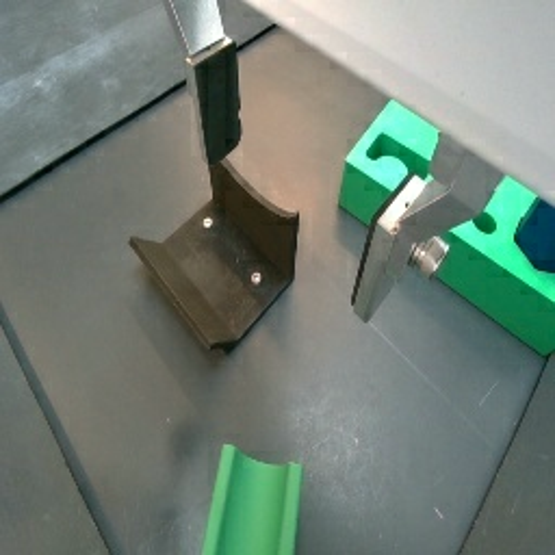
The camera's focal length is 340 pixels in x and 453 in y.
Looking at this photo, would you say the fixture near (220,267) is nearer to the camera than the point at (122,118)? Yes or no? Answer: yes
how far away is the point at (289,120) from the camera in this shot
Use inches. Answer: 17.9
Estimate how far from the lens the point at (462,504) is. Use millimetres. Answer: 256
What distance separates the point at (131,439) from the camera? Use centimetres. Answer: 27.5
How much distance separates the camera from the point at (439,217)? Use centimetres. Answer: 10.1
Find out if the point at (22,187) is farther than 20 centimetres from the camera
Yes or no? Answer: yes
